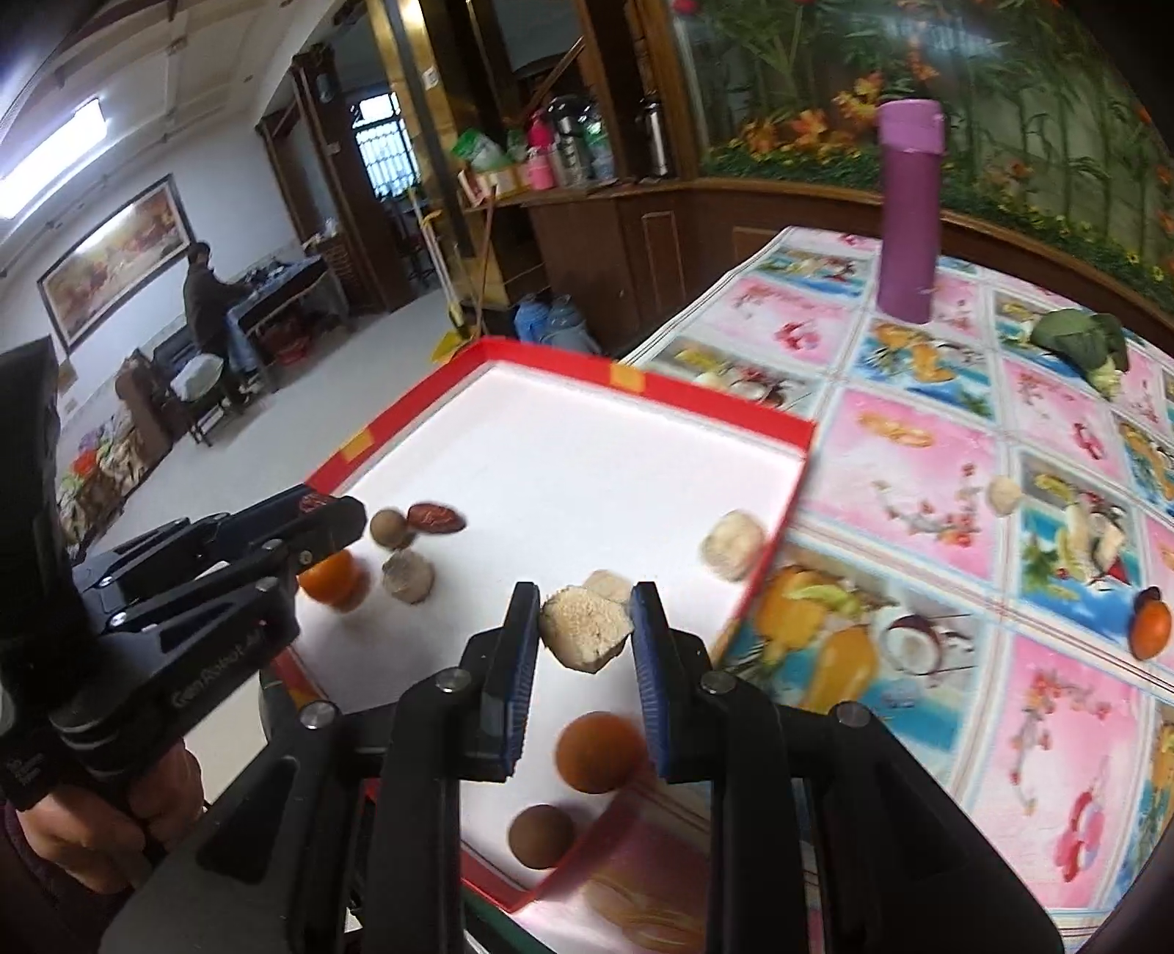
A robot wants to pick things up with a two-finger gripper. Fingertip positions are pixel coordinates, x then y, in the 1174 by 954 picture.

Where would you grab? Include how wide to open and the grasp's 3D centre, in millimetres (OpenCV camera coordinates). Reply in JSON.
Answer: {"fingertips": [[700, 669], [788, 545]], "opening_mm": 75, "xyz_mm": [72, 51, 181]}

